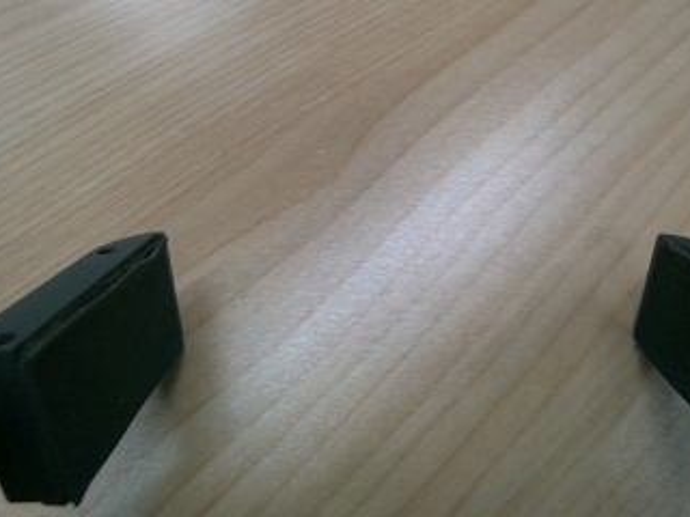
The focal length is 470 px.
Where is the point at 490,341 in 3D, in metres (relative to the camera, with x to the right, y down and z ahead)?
(0.030, 0.017, 0.096)

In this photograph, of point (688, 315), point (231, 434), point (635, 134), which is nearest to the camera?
point (688, 315)

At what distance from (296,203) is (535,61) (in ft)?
0.250

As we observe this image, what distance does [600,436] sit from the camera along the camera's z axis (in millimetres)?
88

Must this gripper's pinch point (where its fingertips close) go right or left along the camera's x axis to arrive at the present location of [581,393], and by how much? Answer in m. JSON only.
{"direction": "right", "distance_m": 0.035}

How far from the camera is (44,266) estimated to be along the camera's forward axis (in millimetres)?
108

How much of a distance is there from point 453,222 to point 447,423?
0.144ft

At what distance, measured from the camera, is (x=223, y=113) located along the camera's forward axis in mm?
122

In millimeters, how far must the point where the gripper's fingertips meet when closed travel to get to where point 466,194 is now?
20

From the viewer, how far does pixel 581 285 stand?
3.91 inches

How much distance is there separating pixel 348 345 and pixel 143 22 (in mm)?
109

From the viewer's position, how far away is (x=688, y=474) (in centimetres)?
8.4

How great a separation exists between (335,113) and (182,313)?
6.1 cm

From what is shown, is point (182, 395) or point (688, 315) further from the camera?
point (182, 395)

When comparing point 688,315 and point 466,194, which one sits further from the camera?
point 466,194

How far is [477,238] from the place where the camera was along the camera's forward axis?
0.344ft

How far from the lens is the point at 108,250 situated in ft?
0.263

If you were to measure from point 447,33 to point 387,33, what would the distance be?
1.7cm

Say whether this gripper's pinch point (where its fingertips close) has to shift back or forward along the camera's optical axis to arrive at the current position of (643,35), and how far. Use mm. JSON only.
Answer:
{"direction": "forward", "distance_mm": 18}

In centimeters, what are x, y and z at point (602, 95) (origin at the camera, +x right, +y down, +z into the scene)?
(6.8, -4.3, 11.8)

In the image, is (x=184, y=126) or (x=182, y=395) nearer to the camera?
(x=182, y=395)

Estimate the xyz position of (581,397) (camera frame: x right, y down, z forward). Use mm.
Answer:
(47, 28, 91)

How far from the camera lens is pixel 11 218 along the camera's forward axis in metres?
0.113

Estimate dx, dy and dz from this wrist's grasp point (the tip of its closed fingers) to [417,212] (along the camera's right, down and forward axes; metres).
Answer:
(0.005, -0.006, 0.001)

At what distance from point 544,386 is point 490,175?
0.050 meters

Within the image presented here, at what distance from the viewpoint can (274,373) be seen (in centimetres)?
9.6

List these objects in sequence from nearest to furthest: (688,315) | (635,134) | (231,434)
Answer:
1. (688,315)
2. (231,434)
3. (635,134)
